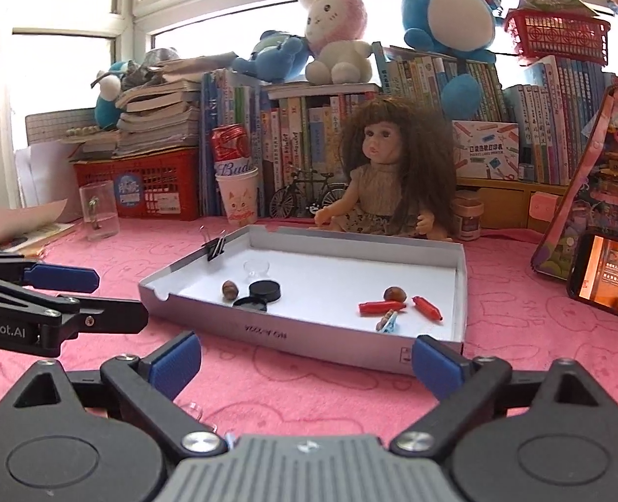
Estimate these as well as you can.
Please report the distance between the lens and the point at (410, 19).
The z-distance from the camera to the point at (410, 19) is 556 millimeters.
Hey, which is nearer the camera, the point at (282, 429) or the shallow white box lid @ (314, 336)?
Of the point at (282, 429) and the shallow white box lid @ (314, 336), the one in front from the camera's view is the point at (282, 429).
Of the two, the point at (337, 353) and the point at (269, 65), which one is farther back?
Between the point at (269, 65) and the point at (337, 353), the one that lies farther from the camera is the point at (269, 65).
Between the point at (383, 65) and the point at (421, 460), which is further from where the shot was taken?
Of the point at (421, 460) and the point at (383, 65), the one with the larger depth is the point at (383, 65).
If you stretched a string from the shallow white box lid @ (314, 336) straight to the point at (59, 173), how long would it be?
distance from the shallow white box lid @ (314, 336) to the point at (59, 173) is roughly 841 millimeters
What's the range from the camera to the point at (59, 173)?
By my estimate, the point at (59, 173) is 760 millimeters from the camera.
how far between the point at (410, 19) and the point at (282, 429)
The straight-line distance between the point at (410, 19) and the point at (282, 429) is 665 millimeters.
